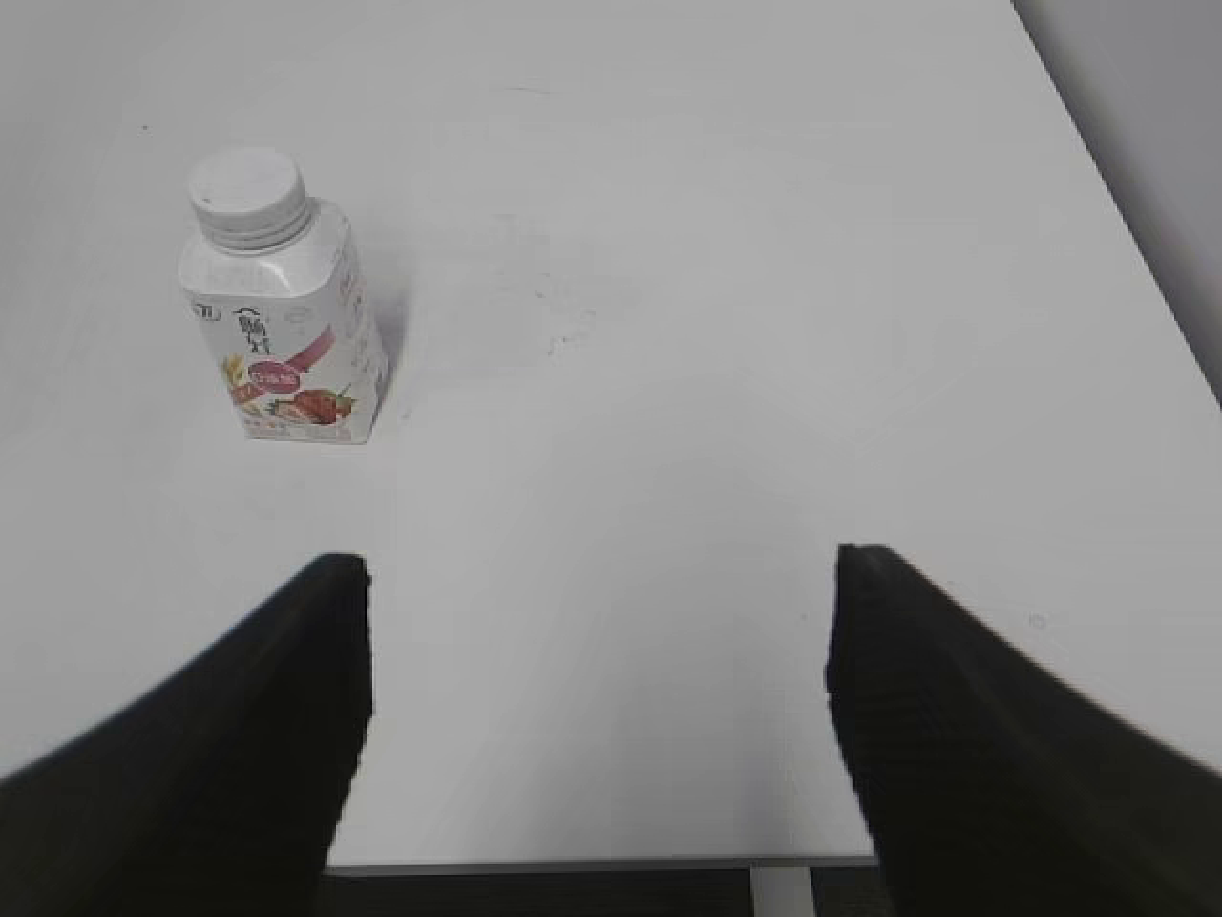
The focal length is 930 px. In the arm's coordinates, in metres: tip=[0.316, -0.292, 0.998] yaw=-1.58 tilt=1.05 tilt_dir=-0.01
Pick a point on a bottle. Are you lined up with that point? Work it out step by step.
Bottle: pixel (289, 344)
Going straight down, the gripper lands at: (589, 914)
Error right in the picture ≈ -0.116 m
Error up in the picture ≈ 0.189 m
Picture right, in the arm's axes = (cos(yaw), sin(yaw)) = (cos(-1.58), sin(-1.58)) = (-0.009, -1.000)
Picture up, in the arm's axes = (-sin(yaw), cos(yaw)) = (1.000, -0.009)
Move = error right × picture right + error up × picture up = -0.116 × (-0.009, -1.000) + 0.189 × (1.000, -0.009) = (0.190, 0.114) m
Target = tip + move = (0.316, -0.292) + (0.190, 0.114) = (0.506, -0.178) m
Distance to move = √(0.190² + 0.114²) = 0.222 m
Lined up (within 0.02 m)? 0.222 ≥ 0.02, so no
